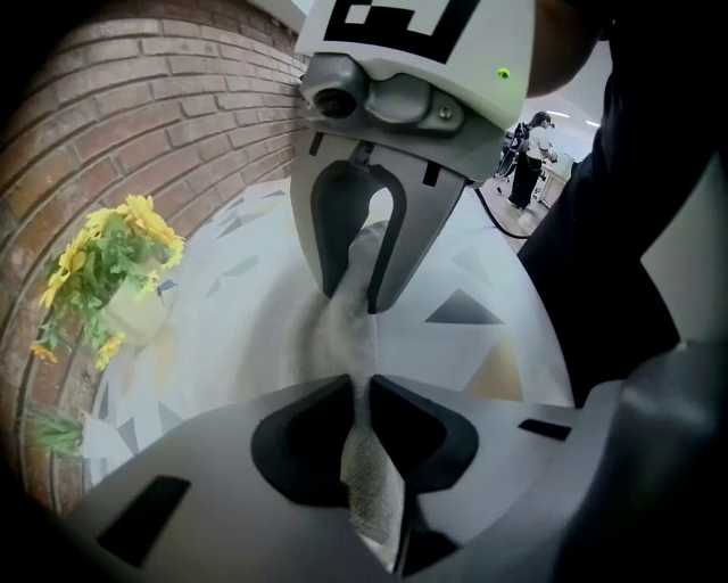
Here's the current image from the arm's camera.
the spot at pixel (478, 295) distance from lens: 16 cm
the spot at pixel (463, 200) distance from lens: 30 cm
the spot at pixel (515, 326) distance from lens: 13 cm
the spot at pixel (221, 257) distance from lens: 22 cm
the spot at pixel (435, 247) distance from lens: 21 cm
